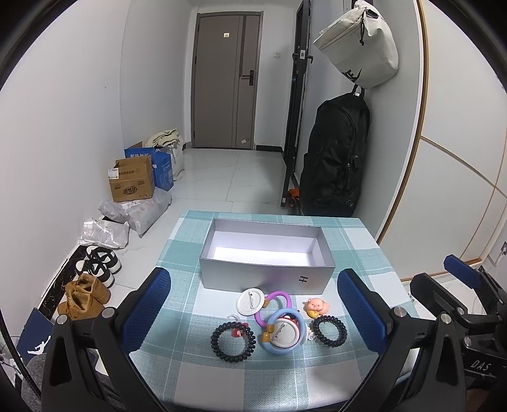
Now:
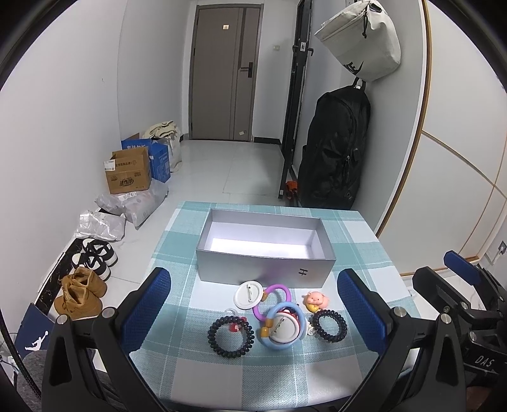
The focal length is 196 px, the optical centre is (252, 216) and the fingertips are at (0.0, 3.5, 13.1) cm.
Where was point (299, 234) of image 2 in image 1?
[300, 242]
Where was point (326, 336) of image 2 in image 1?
[326, 341]
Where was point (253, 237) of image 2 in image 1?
[254, 246]
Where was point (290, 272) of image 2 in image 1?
[290, 279]
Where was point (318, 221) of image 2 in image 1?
[318, 229]
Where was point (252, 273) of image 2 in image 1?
[254, 281]
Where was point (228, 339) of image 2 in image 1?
[230, 344]
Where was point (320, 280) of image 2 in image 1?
[321, 287]
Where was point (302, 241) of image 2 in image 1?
[303, 249]
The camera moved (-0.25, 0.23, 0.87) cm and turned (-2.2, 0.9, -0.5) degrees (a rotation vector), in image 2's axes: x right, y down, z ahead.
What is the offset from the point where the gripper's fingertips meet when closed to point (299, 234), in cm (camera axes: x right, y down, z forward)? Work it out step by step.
In image 1: (300, 242)
Lens distortion: small
With the camera's turn undone = (300, 242) rotated by (2.2, -0.9, 0.5) degrees = (296, 235)
Shift in x = 296 − 299 = -3 px, too small to triangulate
Estimated depth ≈ 32.8 cm
Right of the camera ≈ 8.1 cm
Down from the camera ≈ 3.1 cm
Offset = (right, down, depth) − fingertips = (8.1, 3.1, 32.8) − (0.0, 3.5, 13.1) = (8.1, -0.4, 19.7) cm
Between the fingers? no
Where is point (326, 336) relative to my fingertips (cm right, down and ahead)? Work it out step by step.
In image 1: (326, 341)
Lens distortion: too large to triangulate
Estimated depth ≈ 18.9 cm
Right of the camera ≈ 8.8 cm
Down from the camera ≈ 14.3 cm
Offset = (right, down, depth) − fingertips = (8.8, 14.3, 18.9) − (0.0, 3.5, 13.1) = (8.8, 10.8, 5.8) cm
Between the fingers? no
